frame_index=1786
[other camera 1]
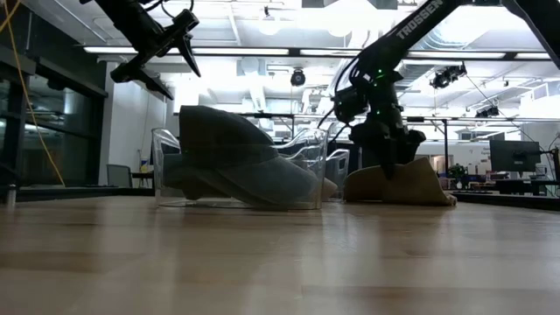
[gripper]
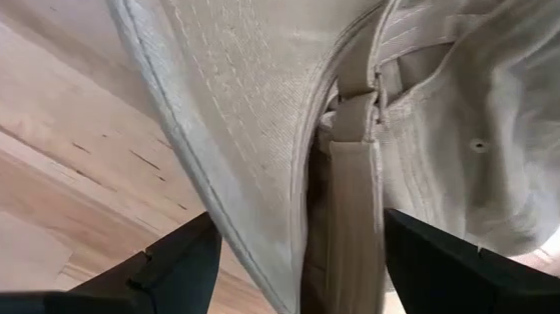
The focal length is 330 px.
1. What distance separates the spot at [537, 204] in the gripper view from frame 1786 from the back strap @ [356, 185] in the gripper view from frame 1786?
around 11.6 cm
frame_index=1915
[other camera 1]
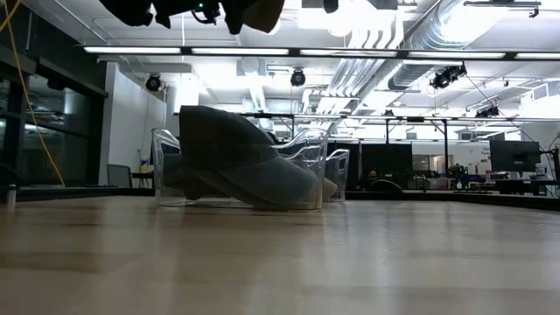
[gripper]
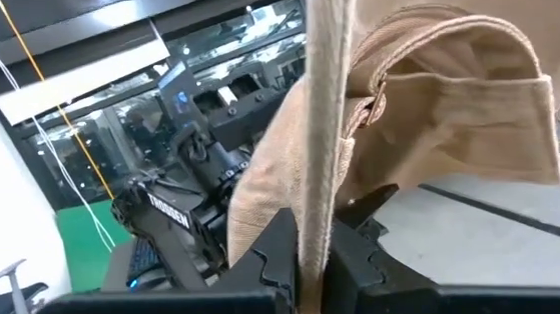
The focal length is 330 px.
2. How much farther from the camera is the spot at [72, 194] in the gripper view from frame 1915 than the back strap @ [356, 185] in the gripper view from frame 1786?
316.5 cm
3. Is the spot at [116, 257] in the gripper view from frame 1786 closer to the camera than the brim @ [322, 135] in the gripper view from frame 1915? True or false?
false
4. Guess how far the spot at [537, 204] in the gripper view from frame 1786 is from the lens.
around 15.7 cm
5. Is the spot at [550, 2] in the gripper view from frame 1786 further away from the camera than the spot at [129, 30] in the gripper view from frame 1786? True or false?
true
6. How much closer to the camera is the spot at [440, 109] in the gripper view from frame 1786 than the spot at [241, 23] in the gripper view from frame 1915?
322.2 cm
